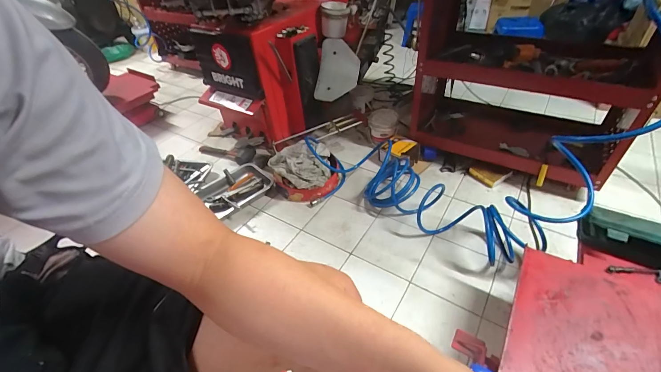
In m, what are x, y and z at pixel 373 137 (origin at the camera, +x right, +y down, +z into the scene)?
(0.181, -0.206, 1.301)

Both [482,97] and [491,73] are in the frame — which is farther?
[482,97]

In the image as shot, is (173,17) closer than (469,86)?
No

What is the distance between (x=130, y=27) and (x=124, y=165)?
8.138ft

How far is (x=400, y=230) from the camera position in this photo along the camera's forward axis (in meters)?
1.018

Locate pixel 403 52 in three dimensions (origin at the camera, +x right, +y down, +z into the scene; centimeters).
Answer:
(45.1, -82.9, 191.2)

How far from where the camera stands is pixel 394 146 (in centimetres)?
122.5

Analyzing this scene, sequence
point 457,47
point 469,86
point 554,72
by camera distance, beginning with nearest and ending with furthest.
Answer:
point 554,72
point 457,47
point 469,86

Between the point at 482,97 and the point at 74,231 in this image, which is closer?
the point at 74,231

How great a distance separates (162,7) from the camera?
5.580 feet

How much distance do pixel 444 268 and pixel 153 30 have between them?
2039mm

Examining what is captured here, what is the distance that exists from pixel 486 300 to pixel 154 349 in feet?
2.602

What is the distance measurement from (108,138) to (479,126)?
129.7cm

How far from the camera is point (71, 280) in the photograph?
37.0cm

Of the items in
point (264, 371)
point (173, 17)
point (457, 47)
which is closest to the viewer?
point (264, 371)

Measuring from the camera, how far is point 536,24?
1.422m

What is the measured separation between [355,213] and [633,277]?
710 mm

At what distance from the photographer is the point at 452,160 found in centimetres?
120.4

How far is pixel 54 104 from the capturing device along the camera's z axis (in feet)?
0.596

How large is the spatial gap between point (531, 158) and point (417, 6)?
0.981 metres

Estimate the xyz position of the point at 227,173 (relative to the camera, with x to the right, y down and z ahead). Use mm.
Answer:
(-415, -51, 1239)

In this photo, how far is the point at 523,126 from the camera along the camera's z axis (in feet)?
3.962

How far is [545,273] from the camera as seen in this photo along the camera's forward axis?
0.681m
